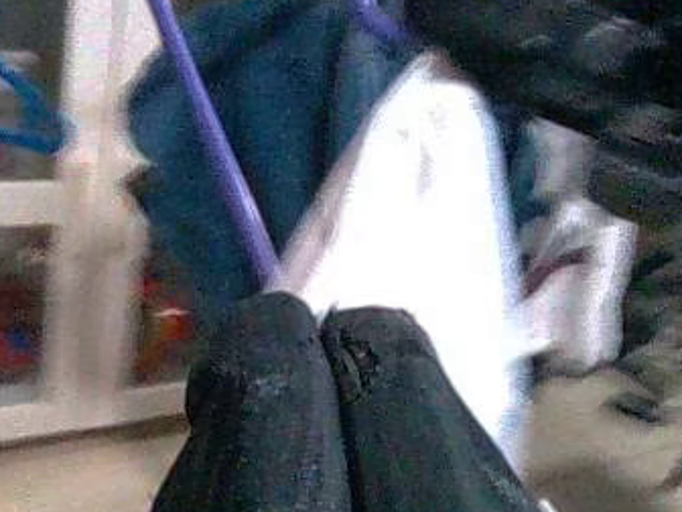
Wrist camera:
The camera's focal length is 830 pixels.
From the camera's viewpoint, the farther of the spot at pixel 55,59 and the spot at pixel 380,456 is the spot at pixel 55,59.
The spot at pixel 356,366 has a depth from the camera of 3 inches.
From the look of it, the spot at pixel 41,317 is 45 inches from the camera.
